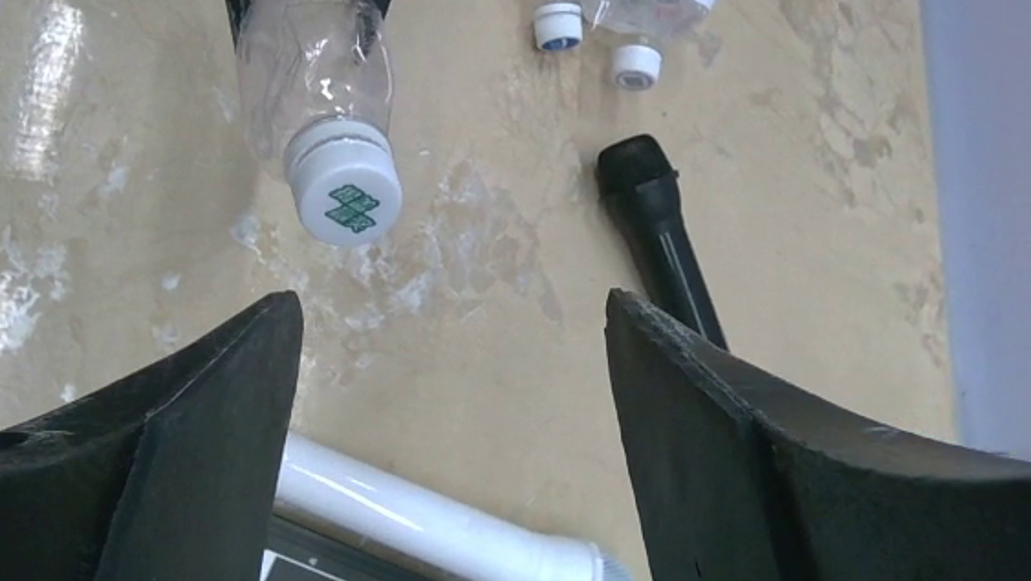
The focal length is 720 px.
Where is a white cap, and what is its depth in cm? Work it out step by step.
Position in the image: (341, 169)
Opposite edges: (327, 119), (358, 244)
Size in pixels = √((358 - 327)² + (244 - 119)²) = 129 px
Actual size ≈ 3.6 cm
Depth = focal length · actual size / size in pixels = 720 · 3.6 / 129 = 20.1 cm
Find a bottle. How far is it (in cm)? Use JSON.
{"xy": [312, 54], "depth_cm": 21.5}
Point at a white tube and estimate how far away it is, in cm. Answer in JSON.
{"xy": [561, 578], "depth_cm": 37.2}
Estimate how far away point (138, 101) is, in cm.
38.1
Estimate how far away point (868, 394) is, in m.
0.54
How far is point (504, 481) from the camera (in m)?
0.41
